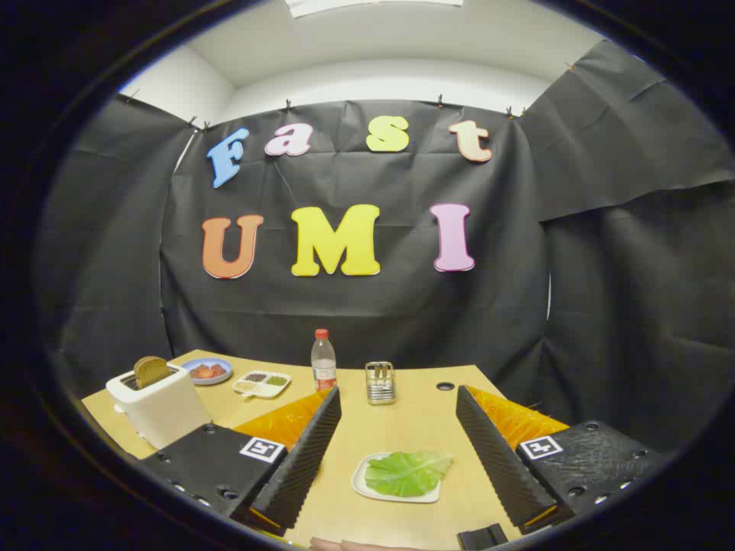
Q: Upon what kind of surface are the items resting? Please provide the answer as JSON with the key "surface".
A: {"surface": "pale wooden table"}
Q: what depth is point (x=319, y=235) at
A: 0.98 m
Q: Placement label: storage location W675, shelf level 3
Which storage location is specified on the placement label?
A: The specified storage location is W675.
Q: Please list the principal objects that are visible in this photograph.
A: A toaster with bread, a bottle, several dishes of food, a metal rack-like item and large colourful letters are visible.
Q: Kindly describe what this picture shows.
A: The picture shows a wide-angle view from between two black gripper jaws, looking over food and kitchen items arranged in front of a dark backdrop with bright lettering.
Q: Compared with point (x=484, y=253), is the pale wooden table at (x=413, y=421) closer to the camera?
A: yes
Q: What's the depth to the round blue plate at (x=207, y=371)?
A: 0.63 m
